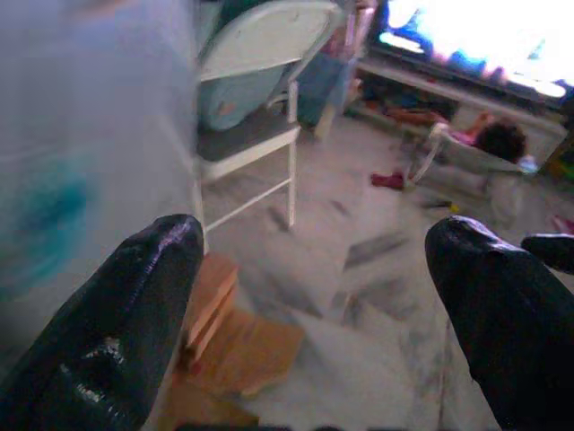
**Question:** distance camera point x=183, y=399
Give it in cm.
**Answer:** Around 80 cm.

**Question:** distance camera point x=538, y=361
Give it in cm.
**Answer:** Around 6 cm.

**Question:** distance camera point x=427, y=341
Give it in cm.
**Answer:** Around 105 cm.

**Question:** distance camera point x=483, y=233
Give it in cm.
**Answer:** Around 9 cm.

**Question:** distance camera point x=290, y=202
Give it in cm.
**Answer:** Around 124 cm.

**Question:** distance camera point x=515, y=382
Give it in cm.
**Answer:** Around 7 cm.

**Question:** If I'm looking through this camera, how far away is point x=327, y=415 in cm?
**Answer:** Looks like 84 cm.

**Question:** How far apart are point x=290, y=202 and point x=327, y=415 in real space, point to point in cm?
**Answer:** Close to 65 cm.

